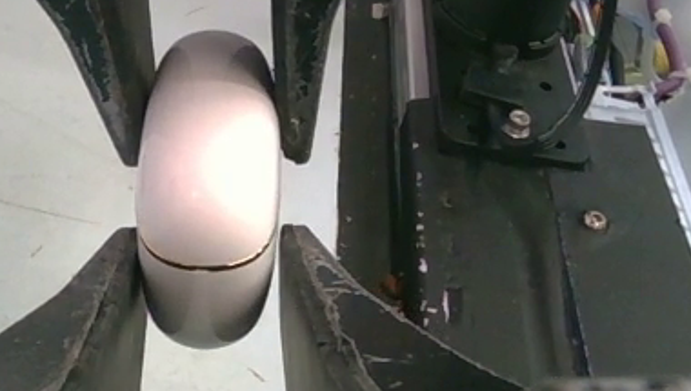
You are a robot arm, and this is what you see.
Check: the surface at (90, 115) nearer than 19 inches to camera? Format: JSON Answer: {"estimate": true}
Need depth of the surface at (73, 191) from the camera. Answer in inches. A rough figure will do. Format: JSON Answer: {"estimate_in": 12}
What distance is there between the surface at (73, 191) and the surface at (215, 380)? Answer in inches. A rough figure will do. Format: JSON Answer: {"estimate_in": 4}
Let me know whether the surface at (331, 360) is farther from the camera than 2 inches. Format: JSON Answer: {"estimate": true}
What distance is there between the surface at (331, 360) and the surface at (477, 295)? Answer in inches. A rough figure will do. Format: JSON Answer: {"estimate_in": 9}
Is the surface at (477, 295) less than 30 inches out from the lens? Format: JSON Answer: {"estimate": true}
